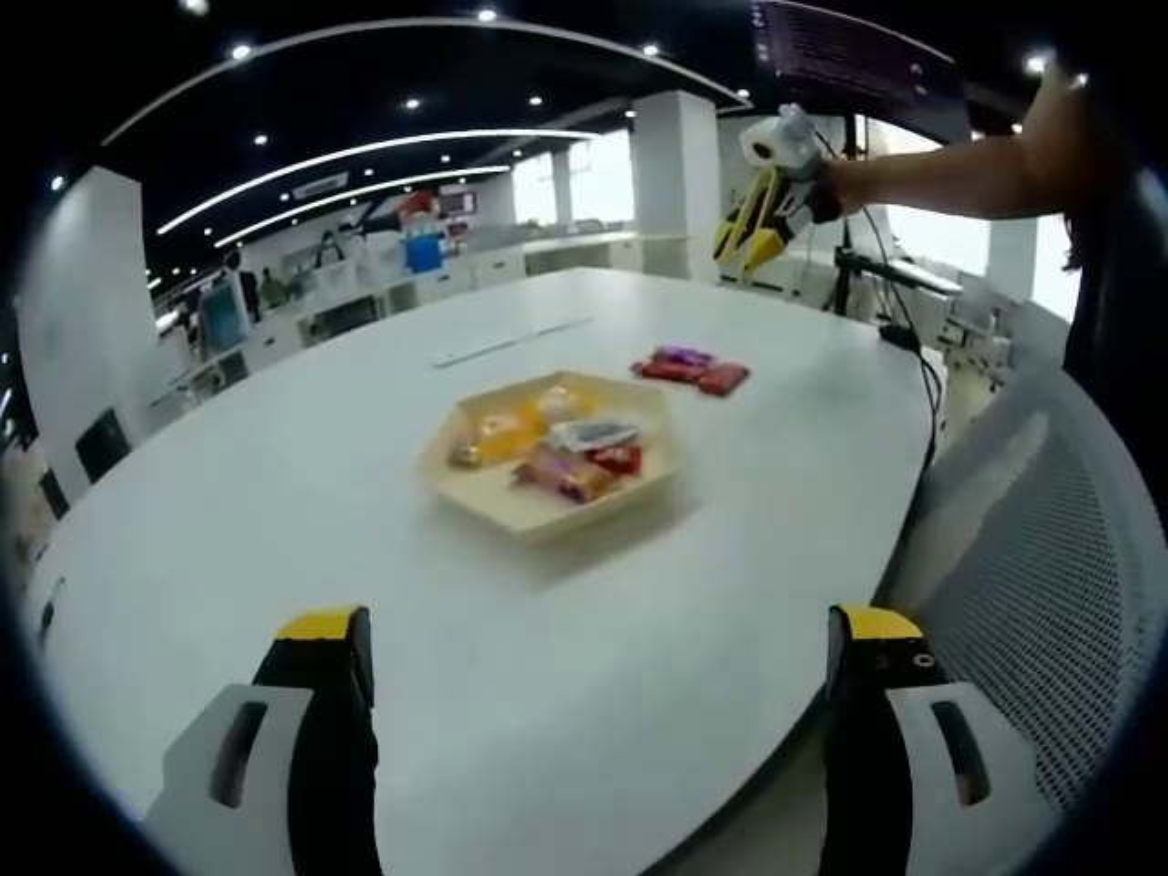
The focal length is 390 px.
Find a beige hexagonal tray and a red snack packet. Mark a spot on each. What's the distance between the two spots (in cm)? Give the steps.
Beige hexagonal tray: pixel (617, 396), depth ≈ 36.6 cm
Red snack packet: pixel (719, 382), depth ≈ 40.1 cm
Gap across the image ≈ 11.6 cm
Depth gap = 40.1 − 36.6 = 3.5 cm
Straight-line distance = √(gap across the image² + depth gap²) = √(11.6² + 3.5²) = 12.1 cm
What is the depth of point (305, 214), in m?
4.011
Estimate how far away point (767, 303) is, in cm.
77.1
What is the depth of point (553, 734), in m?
0.138
